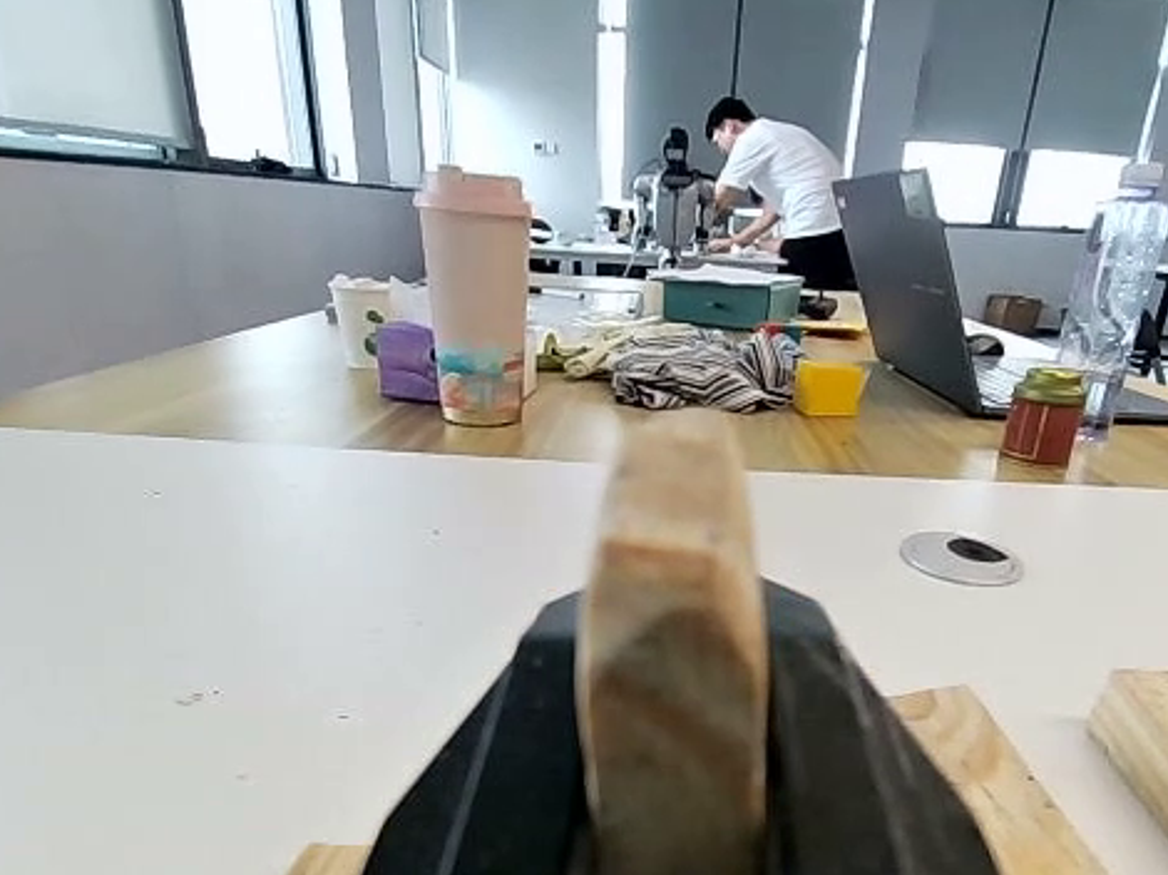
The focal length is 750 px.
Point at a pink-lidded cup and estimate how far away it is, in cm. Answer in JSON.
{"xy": [473, 212], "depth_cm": 50.4}
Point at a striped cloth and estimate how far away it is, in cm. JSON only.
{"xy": [672, 369], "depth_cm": 64.0}
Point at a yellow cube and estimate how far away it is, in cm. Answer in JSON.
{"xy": [826, 386], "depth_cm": 62.7}
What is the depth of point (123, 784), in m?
0.185
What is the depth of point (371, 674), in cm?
22.7
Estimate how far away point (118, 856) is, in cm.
16.7
